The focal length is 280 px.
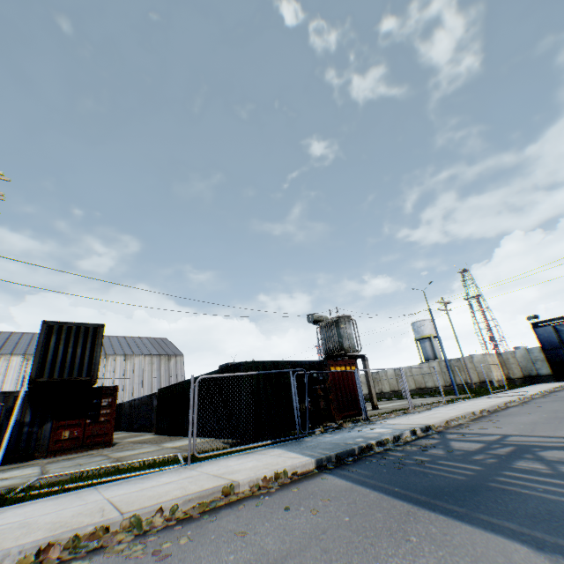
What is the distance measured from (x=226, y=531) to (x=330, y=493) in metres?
1.81

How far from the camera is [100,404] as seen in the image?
49.0ft

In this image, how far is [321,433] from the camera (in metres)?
10.9

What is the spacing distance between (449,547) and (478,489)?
6.05 feet

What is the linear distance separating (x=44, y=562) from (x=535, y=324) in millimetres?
40794

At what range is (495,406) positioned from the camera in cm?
1339

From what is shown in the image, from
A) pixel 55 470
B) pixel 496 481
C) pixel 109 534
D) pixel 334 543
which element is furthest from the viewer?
pixel 55 470

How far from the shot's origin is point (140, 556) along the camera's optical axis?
10.7ft

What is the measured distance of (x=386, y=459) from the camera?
20.9 ft

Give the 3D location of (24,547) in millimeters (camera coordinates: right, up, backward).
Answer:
(-3106, -3202, -3398)

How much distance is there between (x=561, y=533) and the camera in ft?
8.99

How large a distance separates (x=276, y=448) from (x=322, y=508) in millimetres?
4664

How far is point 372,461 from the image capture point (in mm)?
6348

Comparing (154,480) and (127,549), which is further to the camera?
(154,480)

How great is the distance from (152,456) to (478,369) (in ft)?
112

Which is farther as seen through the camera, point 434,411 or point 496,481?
point 434,411

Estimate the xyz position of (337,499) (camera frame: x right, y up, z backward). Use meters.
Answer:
(0.85, -3.32, -4.31)

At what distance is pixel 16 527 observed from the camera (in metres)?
4.09

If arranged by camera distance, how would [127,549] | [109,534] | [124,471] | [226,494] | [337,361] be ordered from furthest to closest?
[337,361], [124,471], [226,494], [109,534], [127,549]

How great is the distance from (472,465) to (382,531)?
10.4 feet

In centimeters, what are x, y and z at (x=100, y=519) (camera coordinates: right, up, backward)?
(-259, -338, -401)

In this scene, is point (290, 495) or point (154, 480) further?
point (154, 480)

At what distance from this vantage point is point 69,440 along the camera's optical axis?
1373 centimetres
